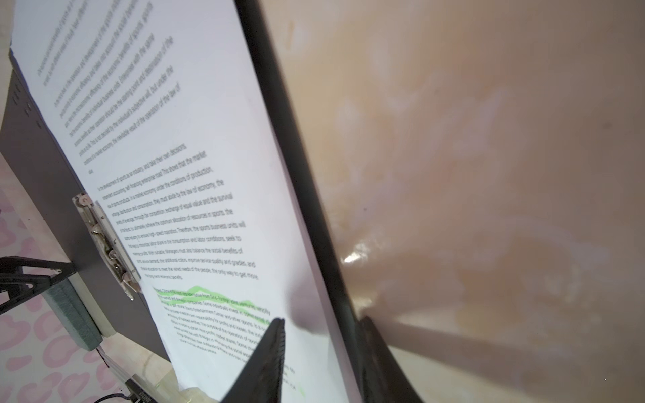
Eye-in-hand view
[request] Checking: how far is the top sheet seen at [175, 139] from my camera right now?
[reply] about 9.7 centimetres
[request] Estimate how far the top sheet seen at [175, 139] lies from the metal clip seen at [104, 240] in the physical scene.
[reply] about 17.2 centimetres
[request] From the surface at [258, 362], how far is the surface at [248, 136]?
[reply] about 6.8 centimetres
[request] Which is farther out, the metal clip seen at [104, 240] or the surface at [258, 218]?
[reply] the metal clip seen at [104, 240]
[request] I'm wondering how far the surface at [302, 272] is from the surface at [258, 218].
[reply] about 2.7 centimetres
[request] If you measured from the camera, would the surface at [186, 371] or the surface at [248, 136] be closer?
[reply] the surface at [248, 136]
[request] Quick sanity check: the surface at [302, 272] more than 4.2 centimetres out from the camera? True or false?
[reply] true
